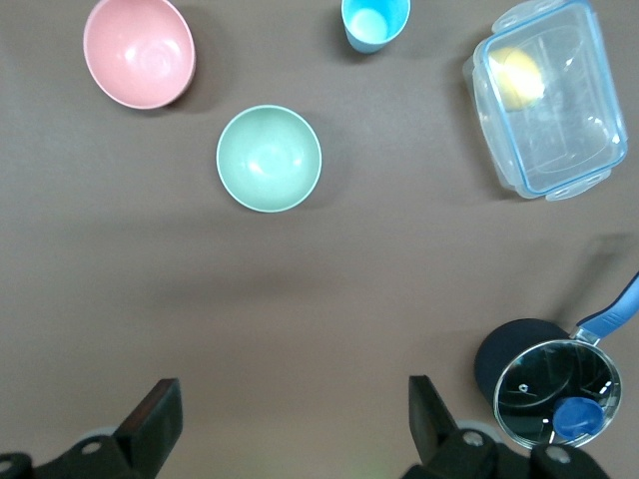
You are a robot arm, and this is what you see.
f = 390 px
the green bowl width: 0.134 m.
the green bowl depth value: 0.531 m.
